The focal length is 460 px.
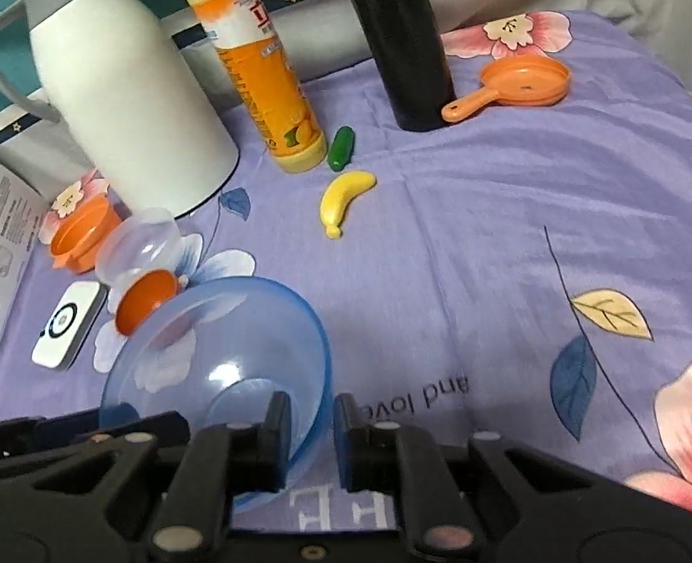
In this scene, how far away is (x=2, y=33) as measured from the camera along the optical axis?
16.47 inches

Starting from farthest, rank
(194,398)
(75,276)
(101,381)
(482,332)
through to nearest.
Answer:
1. (75,276)
2. (101,381)
3. (482,332)
4. (194,398)

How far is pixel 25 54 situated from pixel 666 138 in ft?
2.397

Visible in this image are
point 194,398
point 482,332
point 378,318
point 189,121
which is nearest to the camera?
point 194,398

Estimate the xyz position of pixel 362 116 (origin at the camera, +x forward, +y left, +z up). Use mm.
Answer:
(459, -19, 172)

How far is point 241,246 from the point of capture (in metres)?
0.391

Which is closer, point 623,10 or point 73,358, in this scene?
point 73,358

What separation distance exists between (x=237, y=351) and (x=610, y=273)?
228 mm

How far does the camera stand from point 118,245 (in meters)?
0.408

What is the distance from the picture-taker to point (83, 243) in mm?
425

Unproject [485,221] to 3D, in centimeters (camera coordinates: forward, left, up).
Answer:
(31.9, -10.0, 4.3)

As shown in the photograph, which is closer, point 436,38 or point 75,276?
point 436,38

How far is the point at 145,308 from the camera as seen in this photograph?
0.352 metres

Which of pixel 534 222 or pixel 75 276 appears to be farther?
pixel 75 276

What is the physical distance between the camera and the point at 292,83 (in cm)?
37.3

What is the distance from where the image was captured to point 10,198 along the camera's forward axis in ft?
1.742

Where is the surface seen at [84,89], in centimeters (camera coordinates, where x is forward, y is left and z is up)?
(33.8, 23.0, 17.5)

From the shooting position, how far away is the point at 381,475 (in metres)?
0.094

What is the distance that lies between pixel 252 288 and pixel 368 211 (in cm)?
20.9

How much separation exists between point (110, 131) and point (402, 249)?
0.950ft

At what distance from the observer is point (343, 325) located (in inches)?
11.97

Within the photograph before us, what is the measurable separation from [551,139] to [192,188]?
0.344 metres

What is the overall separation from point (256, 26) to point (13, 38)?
395 millimetres
